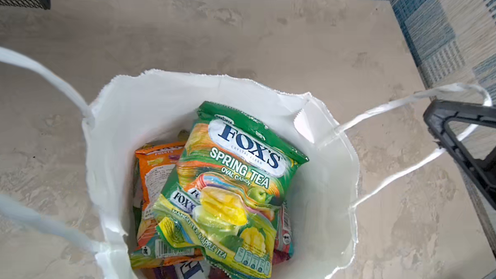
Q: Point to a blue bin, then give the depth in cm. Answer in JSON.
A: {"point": null, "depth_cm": null}
